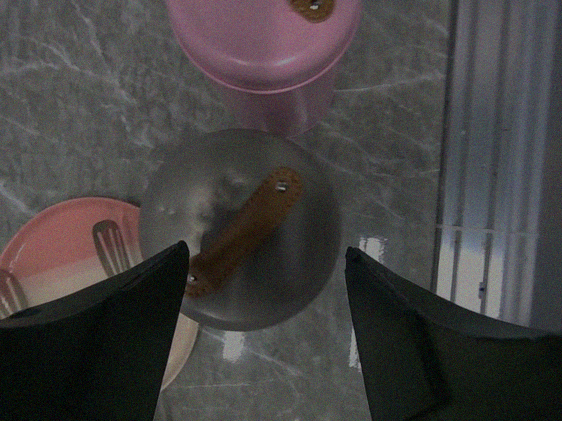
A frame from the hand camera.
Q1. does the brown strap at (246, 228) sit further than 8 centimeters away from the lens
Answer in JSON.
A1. {"value": true}

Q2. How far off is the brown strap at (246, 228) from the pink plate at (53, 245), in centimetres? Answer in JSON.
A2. {"value_cm": 27.0}

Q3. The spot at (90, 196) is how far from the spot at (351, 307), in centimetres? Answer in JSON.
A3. {"value_cm": 29.0}

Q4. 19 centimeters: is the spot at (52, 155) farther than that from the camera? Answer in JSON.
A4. {"value": true}

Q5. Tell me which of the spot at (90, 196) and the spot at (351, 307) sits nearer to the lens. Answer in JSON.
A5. {"value": "spot at (351, 307)"}

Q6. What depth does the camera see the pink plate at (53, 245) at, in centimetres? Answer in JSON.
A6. {"value_cm": 33.5}

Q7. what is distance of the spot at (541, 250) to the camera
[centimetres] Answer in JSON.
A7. {"value_cm": 32.1}

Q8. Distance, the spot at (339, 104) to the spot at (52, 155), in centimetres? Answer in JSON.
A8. {"value_cm": 29.3}

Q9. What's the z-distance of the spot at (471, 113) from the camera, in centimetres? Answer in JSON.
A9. {"value_cm": 32.4}

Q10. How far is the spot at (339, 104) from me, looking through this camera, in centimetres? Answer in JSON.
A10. {"value_cm": 33.1}

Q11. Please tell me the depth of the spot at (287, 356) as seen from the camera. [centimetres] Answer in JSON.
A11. {"value_cm": 33.5}

